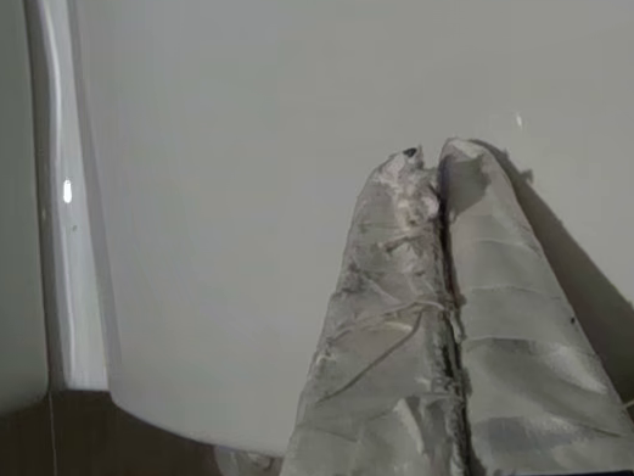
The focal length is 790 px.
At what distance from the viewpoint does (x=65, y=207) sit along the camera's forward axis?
0.523 meters

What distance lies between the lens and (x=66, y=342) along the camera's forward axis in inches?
20.84

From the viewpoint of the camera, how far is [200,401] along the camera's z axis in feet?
1.359

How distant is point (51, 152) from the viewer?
522 mm
